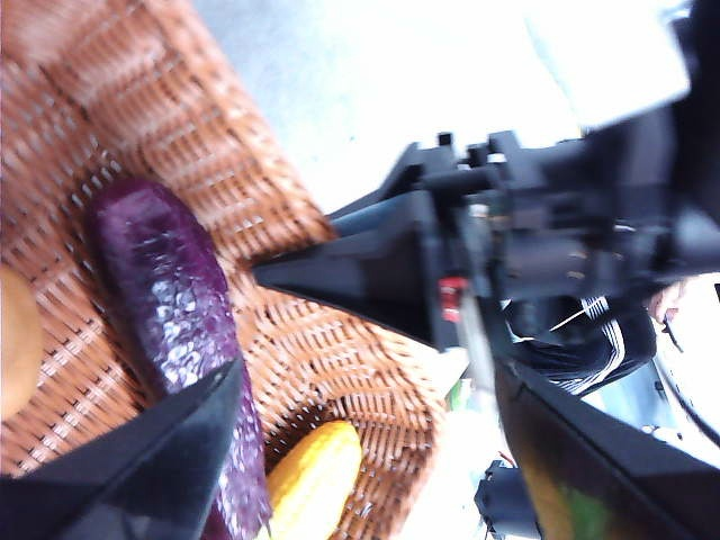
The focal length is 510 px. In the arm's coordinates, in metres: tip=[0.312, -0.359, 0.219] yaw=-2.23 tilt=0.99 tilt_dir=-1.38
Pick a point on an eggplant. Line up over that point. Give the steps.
Eggplant: pixel (169, 315)
Spot straight below the gripper: (368, 374)
Offset right in the picture: about -0.012 m
Offset up in the picture: about 0.032 m
Picture right, in the arm's axes = (cos(yaw), sin(yaw)) = (cos(-2.23), sin(-2.23)) = (-0.612, -0.790)
Picture up, in the arm's axes = (-sin(yaw), cos(yaw)) = (0.790, -0.612)
Move = offset right * picture right + offset up * picture up = -0.012 * (-0.612, -0.790) + 0.032 * (0.790, -0.612) = (0.033, -0.010) m
Goal = tip + move = (0.312, -0.359) + (0.033, -0.010) = (0.345, -0.369) m
Distance to move = sqrt(0.033^2 + (-0.010)^2) = 0.034 m
Lined up before the move (within 0.02 m)? 0.034 >= 0.02, so no
